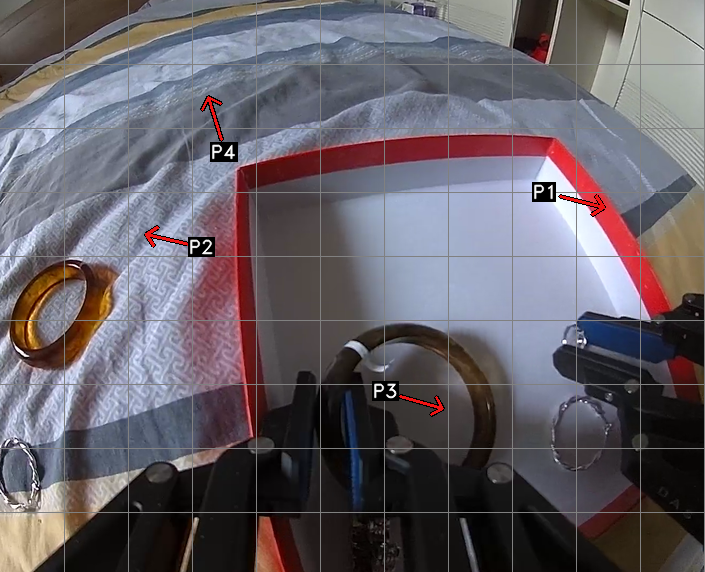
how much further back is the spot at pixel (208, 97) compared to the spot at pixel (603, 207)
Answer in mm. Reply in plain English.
The depth gap between the spot at pixel (603, 207) and the farther spot at pixel (208, 97) is 132 millimeters.
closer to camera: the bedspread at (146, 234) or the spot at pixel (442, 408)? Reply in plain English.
Of the bedspread at (146, 234) and the spot at pixel (442, 408), nearest the camera position is the spot at pixel (442, 408).
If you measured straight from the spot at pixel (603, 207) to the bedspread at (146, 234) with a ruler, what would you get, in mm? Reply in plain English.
In the real scene, the spot at pixel (603, 207) and the bedspread at (146, 234) are separated by 281 millimeters, point to point.
